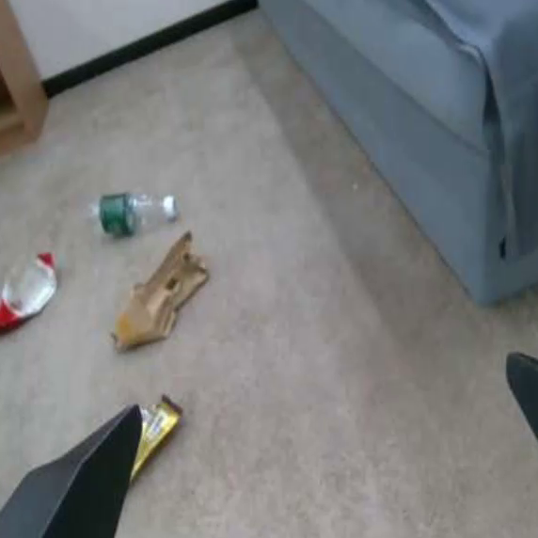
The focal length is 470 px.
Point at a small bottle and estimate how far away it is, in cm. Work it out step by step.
Position in the image: (122, 213)
Edge pixels: (97, 218), (176, 207)
Span in pixels = sqrt((176 - 97)**2 + (218 - 207)**2) = 80 px
True span ~ 15.2 cm
Distance from the camera = focal length * true span / span in pixels = 470 * 15.2 / 80 = 89.3 cm
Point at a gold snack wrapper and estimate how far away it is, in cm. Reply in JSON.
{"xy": [160, 417], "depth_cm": 59.9}
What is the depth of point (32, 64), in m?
1.554
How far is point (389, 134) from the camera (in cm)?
73.1
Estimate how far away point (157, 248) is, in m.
0.878
